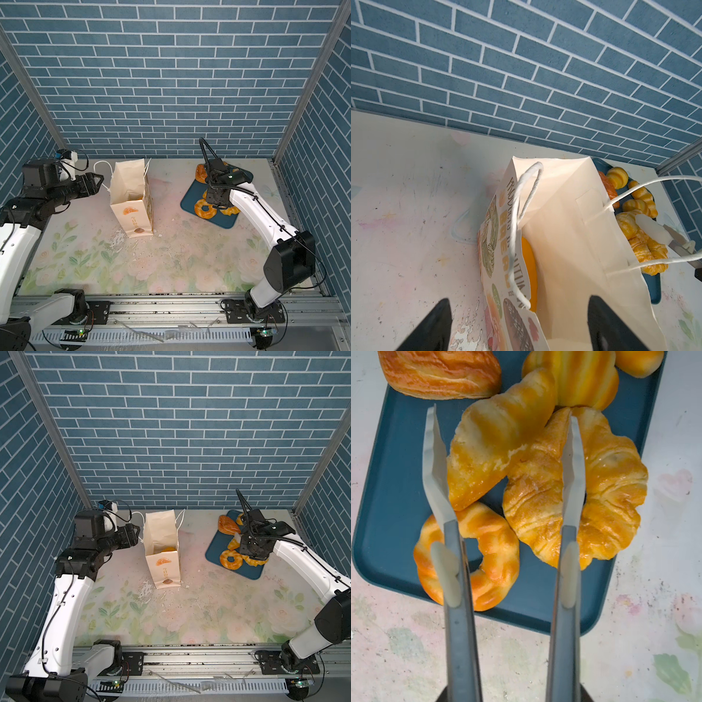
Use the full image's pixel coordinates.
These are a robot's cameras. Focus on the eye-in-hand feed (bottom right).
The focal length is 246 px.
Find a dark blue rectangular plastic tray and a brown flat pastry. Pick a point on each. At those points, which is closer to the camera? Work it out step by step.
Dark blue rectangular plastic tray: at (396, 497), depth ≈ 26.8 cm
Brown flat pastry: at (437, 360), depth ≈ 22.7 cm
Depths: 22.7 < 26.8
Answer: brown flat pastry
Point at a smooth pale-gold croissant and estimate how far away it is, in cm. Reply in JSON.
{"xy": [495, 440], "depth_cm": 19.8}
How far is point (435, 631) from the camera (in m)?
0.27
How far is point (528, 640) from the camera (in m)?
0.27
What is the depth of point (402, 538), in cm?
26.9
